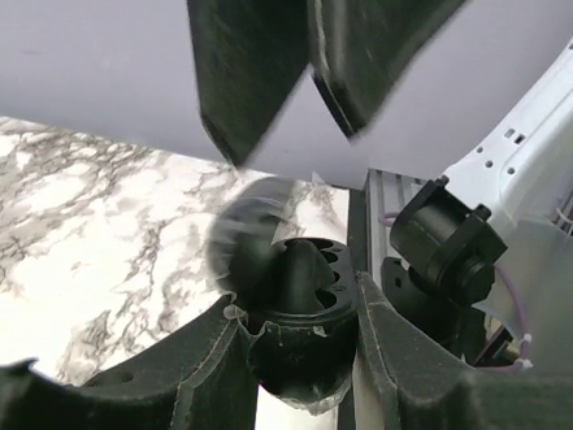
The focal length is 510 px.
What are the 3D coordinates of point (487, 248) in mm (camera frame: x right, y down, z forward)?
(159, 27, 389)

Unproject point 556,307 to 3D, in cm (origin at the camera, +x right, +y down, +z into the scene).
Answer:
(30.8, 10.5, 55.3)

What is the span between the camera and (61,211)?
55.6cm

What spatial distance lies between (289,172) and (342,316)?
25.88 inches

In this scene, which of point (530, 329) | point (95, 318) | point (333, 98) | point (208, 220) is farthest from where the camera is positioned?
point (208, 220)

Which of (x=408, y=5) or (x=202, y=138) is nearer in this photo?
(x=408, y=5)

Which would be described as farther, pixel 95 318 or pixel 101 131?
pixel 101 131

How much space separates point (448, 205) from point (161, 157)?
412mm

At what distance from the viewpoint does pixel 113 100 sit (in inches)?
28.36

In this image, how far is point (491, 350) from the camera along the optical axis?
1.571 ft

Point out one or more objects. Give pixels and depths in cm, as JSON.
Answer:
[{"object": "charging case", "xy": [299, 339], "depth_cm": 9.8}]

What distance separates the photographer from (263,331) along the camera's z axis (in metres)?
0.10

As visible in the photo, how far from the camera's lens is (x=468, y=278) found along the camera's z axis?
386mm

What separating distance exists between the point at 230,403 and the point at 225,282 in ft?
0.07

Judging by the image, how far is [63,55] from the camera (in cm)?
69.5

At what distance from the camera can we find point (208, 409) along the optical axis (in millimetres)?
79

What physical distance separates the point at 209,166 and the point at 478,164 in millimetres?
382

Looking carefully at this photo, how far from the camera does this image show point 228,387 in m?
0.09
